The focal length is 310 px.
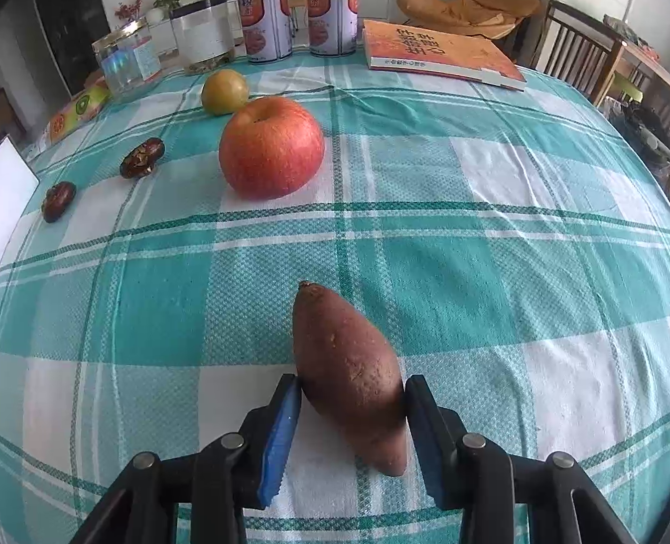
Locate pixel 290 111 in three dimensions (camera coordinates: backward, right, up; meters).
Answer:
(-0.158, -0.026, 0.093)

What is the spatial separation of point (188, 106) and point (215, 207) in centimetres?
19.2

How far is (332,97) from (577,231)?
9.76 inches

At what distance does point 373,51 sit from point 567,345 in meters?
0.352

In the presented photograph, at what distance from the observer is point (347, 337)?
0.369 feet

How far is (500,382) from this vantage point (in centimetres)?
13.1

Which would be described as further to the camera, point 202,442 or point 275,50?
point 275,50

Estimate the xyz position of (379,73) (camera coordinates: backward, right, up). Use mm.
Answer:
(-298, 47, 231)

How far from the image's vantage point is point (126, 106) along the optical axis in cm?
32.2

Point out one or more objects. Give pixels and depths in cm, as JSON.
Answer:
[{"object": "sweet potato", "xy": [349, 366], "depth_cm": 10.7}, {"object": "book", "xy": [437, 54], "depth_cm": 29.3}, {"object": "red apple", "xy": [271, 148], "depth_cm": 15.6}, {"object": "green-yellow fruit", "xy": [225, 92], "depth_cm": 23.9}]

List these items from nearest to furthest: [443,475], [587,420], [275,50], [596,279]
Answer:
[443,475], [587,420], [596,279], [275,50]

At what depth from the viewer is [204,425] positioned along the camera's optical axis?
126mm

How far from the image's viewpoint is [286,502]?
4.22 inches

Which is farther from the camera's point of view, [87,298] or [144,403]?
[87,298]

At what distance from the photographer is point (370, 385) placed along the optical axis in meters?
0.104

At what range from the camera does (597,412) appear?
11.4cm

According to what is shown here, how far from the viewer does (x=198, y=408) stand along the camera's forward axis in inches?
5.12

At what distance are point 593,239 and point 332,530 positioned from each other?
26.1 centimetres
